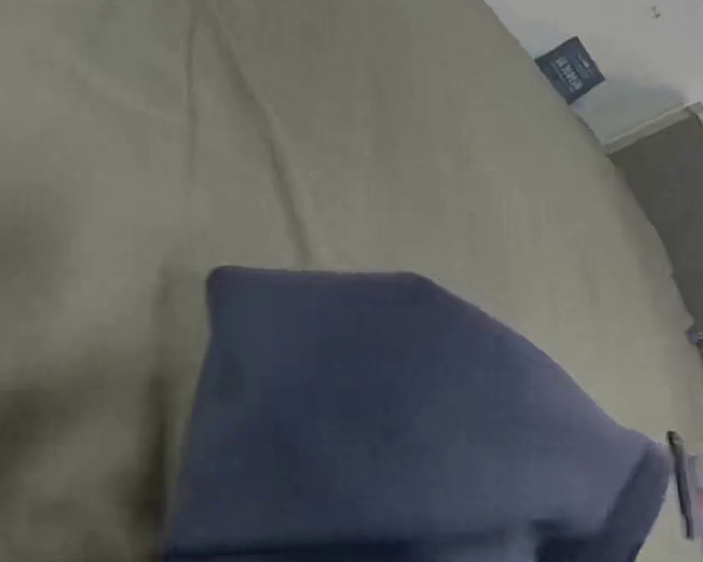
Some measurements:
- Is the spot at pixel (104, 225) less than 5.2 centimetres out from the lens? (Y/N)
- N
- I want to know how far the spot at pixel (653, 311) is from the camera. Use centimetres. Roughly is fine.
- Around 71 centimetres.
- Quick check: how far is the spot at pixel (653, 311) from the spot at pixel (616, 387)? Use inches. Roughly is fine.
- Around 16 inches, point to point.
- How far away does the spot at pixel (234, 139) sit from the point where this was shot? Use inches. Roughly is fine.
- Maybe 7 inches.
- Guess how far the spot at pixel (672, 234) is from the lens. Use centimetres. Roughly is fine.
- That's 103 centimetres.
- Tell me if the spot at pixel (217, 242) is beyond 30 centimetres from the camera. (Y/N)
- N
